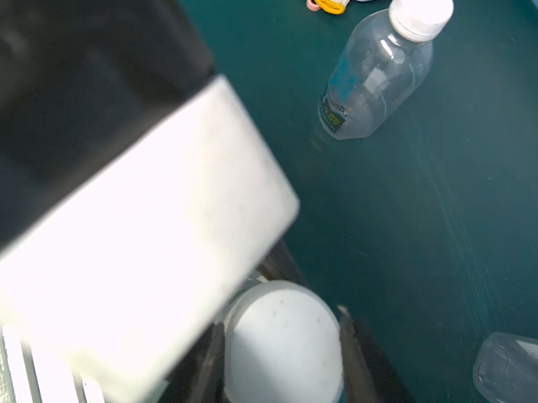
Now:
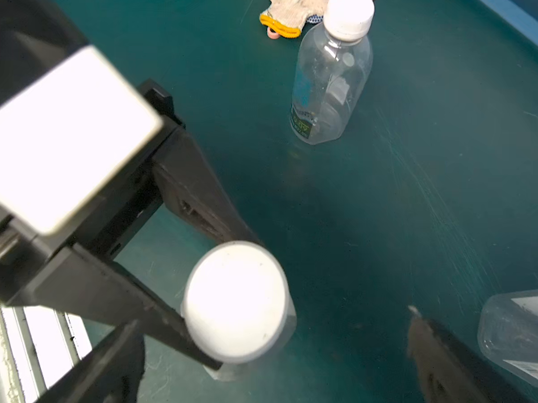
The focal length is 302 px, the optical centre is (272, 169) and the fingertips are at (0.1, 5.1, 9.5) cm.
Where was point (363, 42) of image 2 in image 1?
[427, 45]
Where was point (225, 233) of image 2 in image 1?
[268, 270]
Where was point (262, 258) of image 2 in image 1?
[318, 311]
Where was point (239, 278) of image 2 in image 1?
[297, 339]
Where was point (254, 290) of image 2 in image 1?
[311, 356]
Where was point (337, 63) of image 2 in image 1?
[392, 63]
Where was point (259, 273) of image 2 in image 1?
[316, 332]
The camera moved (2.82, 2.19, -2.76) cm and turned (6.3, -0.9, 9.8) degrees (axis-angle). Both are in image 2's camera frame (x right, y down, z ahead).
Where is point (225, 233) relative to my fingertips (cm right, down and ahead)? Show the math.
Match in image 1: (268, 270)
Lens distortion: small
Corrected for the turn = (268, 270) rotated by (-6.3, 0.9, -9.8) degrees = (294, 307)
Parallax in y = 307 - 233 = 74 px
Pixels from centre = 307 - 169 = 138 px
Depth = (focal length * move down - pixels from centre * move ahead) / parallax = (302 * 2.19 - 138 * (-2.76)) / 74 = (661.38 - (-380.88)) / 74 = 1042.26 / 74 = 14.1 cm
Right of the camera: about -2.2 cm
Down from the camera: about 2.8 cm
Offset = (right, down, depth) - fingertips = (-2.2, 2.8, 14.1) - (0.1, 5.1, 9.5) = (-2.3, -2.3, 4.6) cm
Between the fingers? no
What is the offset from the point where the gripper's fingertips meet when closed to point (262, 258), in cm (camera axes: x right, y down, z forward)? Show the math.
Match in image 1: (318, 311)
Lens distortion: small
Corrected for the turn = (318, 311) rotated by (-6.3, 0.9, -9.8) degrees = (354, 343)
Parallax in x = 354 - 262 = 92 px
Pixels from centre = 354 - 272 = 82 px
Depth = (focal length * move right - pixels from centre * move ahead) / parallax = (302 * 2.82 - 82 * (-2.76)) / 92 = (851.64 - (-226.32)) / 92 = 1077.96 / 92 = 11.7 cm
Right of the camera: about -0.4 cm
Down from the camera: about 3.2 cm
Offset = (right, down, depth) - fingertips = (-0.4, 3.2, 11.7) - (0.1, 5.1, 9.5) = (-0.5, -1.9, 2.2) cm
Between the fingers? no
